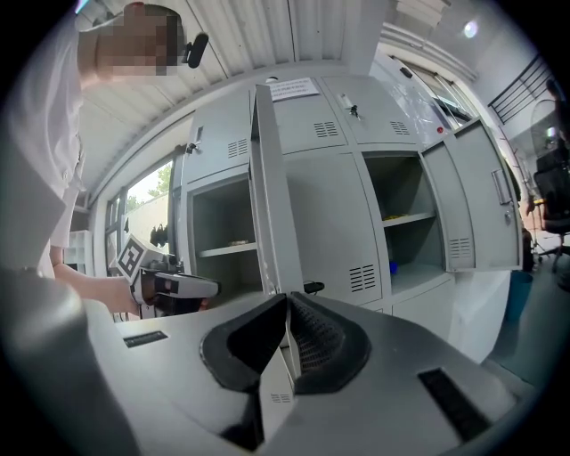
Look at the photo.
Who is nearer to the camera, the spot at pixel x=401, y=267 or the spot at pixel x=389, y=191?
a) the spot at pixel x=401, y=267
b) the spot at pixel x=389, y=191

a) the spot at pixel x=401, y=267

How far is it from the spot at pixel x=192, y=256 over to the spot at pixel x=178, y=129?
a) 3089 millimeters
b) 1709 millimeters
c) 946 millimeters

b) 1709 millimeters

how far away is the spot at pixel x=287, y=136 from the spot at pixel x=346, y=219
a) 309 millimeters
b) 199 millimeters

a) 309 millimeters

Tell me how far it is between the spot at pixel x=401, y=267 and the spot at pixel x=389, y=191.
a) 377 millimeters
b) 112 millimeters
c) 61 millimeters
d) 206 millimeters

a) 377 millimeters

